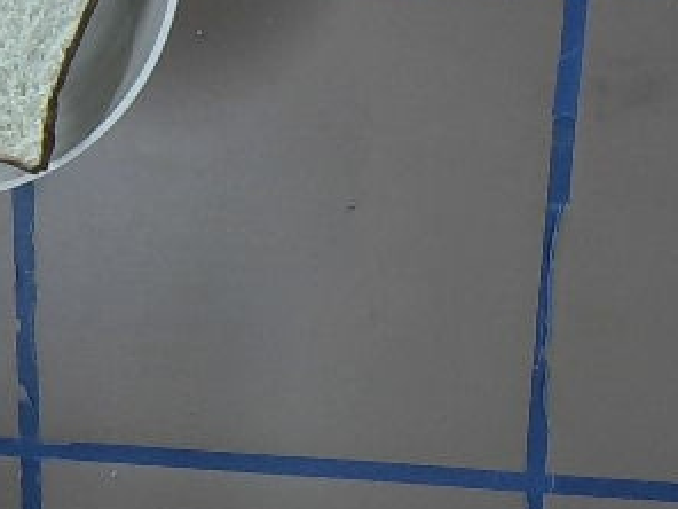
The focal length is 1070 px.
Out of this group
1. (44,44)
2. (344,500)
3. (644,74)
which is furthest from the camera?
(344,500)

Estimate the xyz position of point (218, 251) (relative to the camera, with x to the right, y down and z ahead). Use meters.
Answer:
(-0.054, -0.002, 0.495)

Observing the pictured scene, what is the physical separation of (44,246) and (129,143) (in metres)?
0.064

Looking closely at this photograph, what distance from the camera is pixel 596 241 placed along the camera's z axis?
18.55 inches

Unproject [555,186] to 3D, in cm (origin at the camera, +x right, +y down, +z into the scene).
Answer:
(9.6, -3.0, 46.6)

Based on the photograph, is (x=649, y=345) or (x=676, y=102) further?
(x=649, y=345)

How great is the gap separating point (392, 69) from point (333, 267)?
9.5cm

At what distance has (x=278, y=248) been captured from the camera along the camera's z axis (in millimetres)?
491

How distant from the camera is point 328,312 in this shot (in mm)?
497

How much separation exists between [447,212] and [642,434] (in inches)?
5.49

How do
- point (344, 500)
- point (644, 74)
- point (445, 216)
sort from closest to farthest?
point (644, 74) < point (445, 216) < point (344, 500)

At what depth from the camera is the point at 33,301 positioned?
514 millimetres

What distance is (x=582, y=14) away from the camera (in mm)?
443

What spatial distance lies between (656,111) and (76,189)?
0.261 meters

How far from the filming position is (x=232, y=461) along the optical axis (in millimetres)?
526

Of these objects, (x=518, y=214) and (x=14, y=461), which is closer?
(x=518, y=214)

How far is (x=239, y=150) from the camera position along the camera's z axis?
479mm

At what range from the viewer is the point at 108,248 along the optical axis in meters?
0.501

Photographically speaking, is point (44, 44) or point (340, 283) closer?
point (44, 44)

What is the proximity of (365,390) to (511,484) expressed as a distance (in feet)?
0.273

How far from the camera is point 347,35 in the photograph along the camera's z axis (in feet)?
1.505

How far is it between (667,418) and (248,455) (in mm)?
198

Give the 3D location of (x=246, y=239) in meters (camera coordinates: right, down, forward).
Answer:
(-0.042, -0.007, 0.492)
